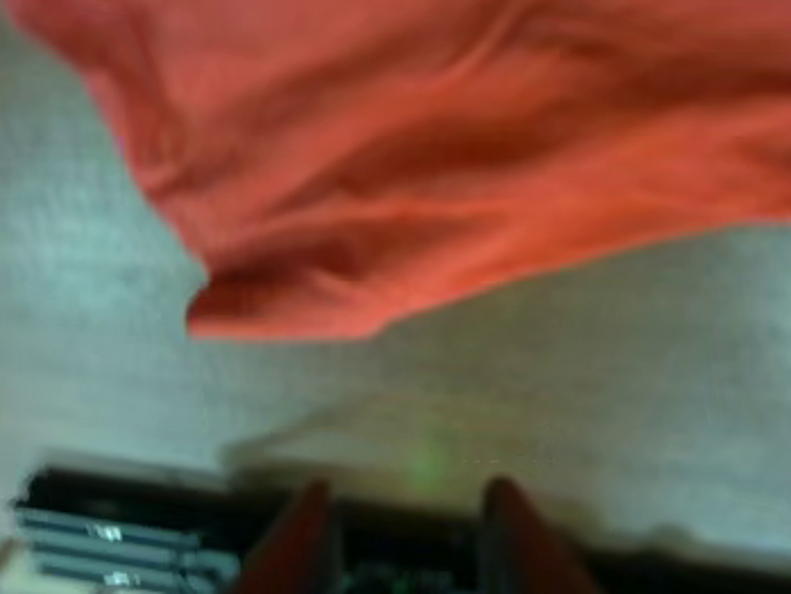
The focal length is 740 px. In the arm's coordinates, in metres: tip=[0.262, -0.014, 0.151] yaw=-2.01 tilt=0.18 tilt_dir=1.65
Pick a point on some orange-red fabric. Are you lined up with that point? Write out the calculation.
Orange-red fabric: pixel (427, 114)
Where the gripper would land: (495, 107)
Error right in the image ≈ -0.020 m
Error up in the image ≈ -0.004 m
Image right, in the arm's axes = (cos(yaw), sin(yaw)) = (cos(-2.01), sin(-2.01)) = (-0.425, -0.905)
Image up, in the arm's axes = (-sin(yaw), cos(yaw)) = (0.905, -0.425)
Move = error right · image right + error up · image up = -0.020 · (-0.425, -0.905) + (-0.004) · (0.905, -0.425) = (0.005, 0.020) m
Goal = tip + move = (0.262, -0.014) + (0.005, 0.020) = (0.267, 0.006) m
Length of the move = √(0.005² + 0.020²) = 0.021 m
Lined up (within 0.02 m)? 0.021 ≥ 0.02, so no
